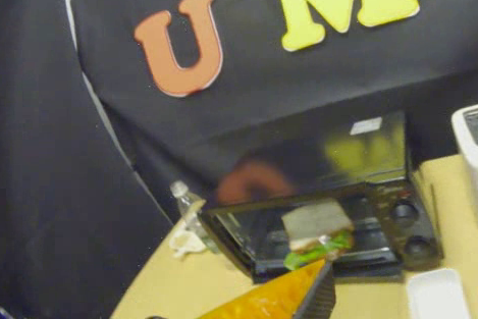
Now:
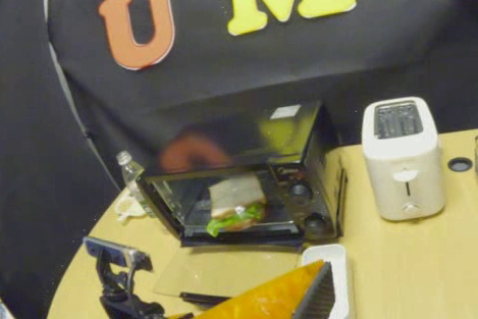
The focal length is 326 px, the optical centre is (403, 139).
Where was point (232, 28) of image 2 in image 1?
[287, 43]
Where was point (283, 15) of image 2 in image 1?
[342, 26]
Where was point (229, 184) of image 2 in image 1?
[307, 212]
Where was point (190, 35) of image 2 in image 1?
[240, 54]
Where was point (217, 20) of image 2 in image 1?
[269, 36]
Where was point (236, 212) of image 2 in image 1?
[321, 242]
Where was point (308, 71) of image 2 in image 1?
[376, 84]
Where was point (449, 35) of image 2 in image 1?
out of view
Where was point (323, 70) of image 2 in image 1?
[393, 81]
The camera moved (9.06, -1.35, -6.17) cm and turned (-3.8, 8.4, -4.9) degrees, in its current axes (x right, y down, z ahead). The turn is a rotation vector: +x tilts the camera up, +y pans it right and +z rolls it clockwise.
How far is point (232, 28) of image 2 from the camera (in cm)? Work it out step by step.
Same point in image 1: (287, 43)
Lens distortion: too large to triangulate
Estimated depth ≈ 77.3 cm
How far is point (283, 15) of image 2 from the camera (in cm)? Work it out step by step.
Same point in image 1: (342, 26)
Lens distortion: too large to triangulate
Estimated depth ≈ 77.8 cm
